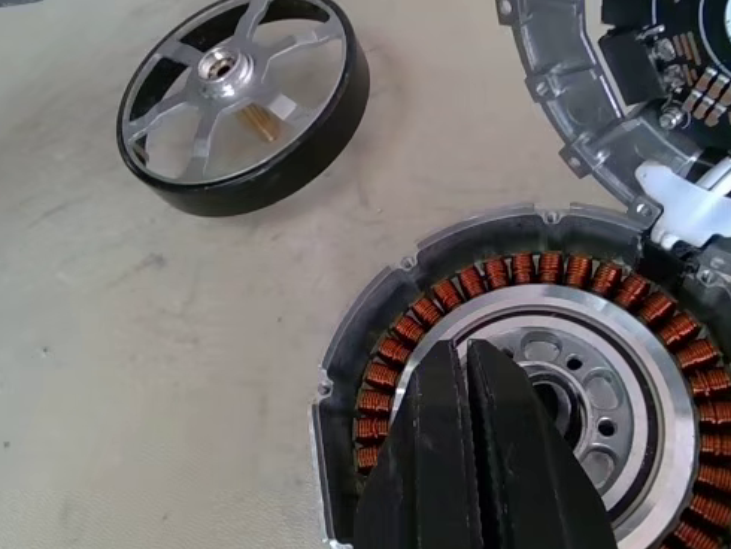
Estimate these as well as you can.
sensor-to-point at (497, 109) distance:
17.7 cm
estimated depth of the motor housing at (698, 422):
10.5 cm
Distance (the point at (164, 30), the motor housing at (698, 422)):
24.9 cm
